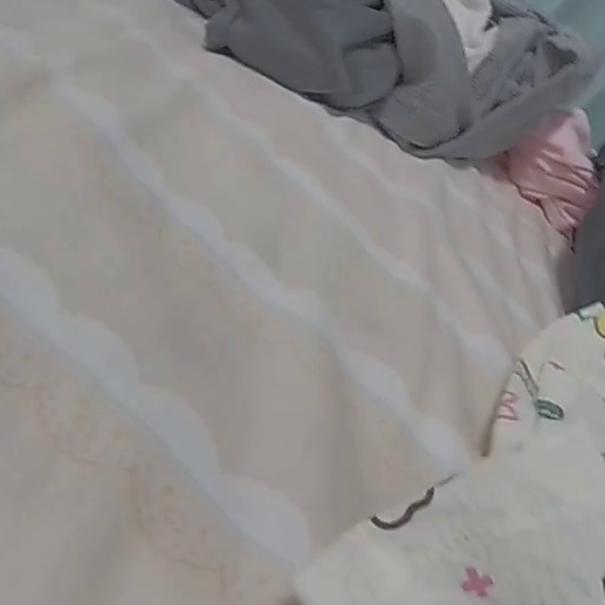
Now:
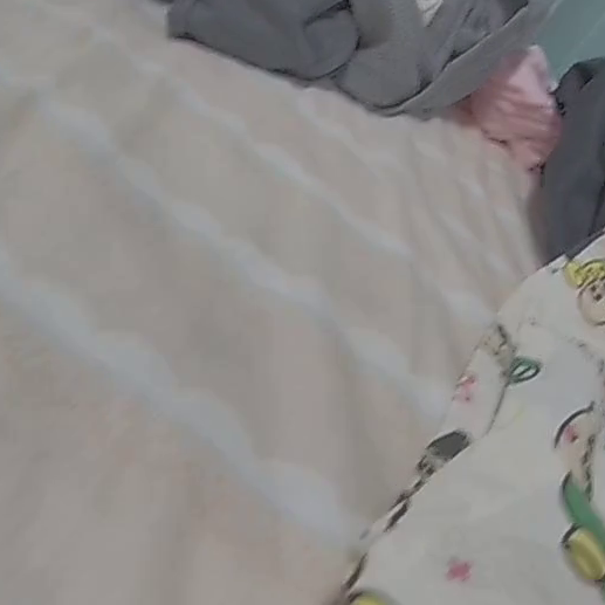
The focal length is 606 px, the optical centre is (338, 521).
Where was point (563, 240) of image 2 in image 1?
[592, 296]
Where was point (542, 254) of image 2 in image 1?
[568, 308]
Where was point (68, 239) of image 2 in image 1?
[52, 215]
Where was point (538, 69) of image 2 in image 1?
[580, 132]
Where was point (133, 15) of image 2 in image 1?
[172, 22]
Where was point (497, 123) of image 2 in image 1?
[534, 182]
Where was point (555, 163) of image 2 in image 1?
[589, 225]
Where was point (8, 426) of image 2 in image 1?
out of view
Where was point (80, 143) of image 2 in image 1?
[87, 126]
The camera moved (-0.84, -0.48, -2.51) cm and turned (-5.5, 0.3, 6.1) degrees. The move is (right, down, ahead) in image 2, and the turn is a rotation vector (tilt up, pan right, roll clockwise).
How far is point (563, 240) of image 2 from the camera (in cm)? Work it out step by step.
Match in image 1: (592, 296)
Lens distortion: too large to triangulate
Estimated depth ~ 35.1 cm
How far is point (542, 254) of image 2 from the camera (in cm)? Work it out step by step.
Match in image 1: (568, 308)
Lens distortion: too large to triangulate
Estimated depth ~ 36.7 cm
